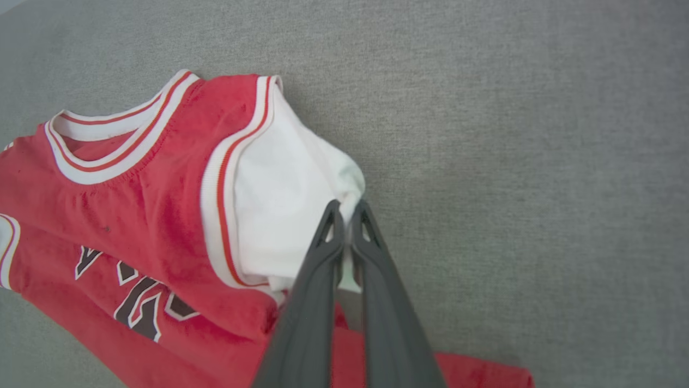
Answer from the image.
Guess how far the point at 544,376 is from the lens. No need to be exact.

About 0.13 m

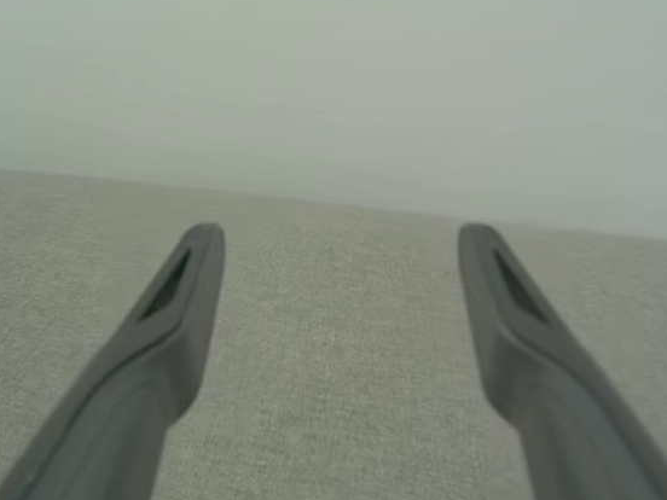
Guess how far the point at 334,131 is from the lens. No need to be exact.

About 0.62 m

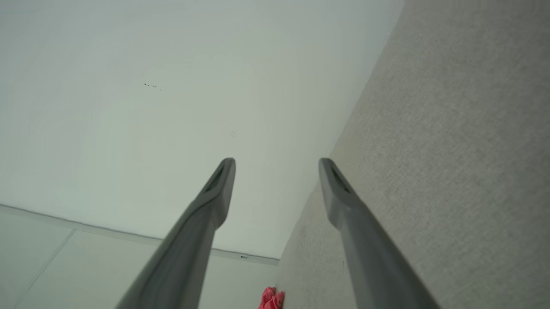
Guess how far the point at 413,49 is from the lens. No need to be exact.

About 0.25 m

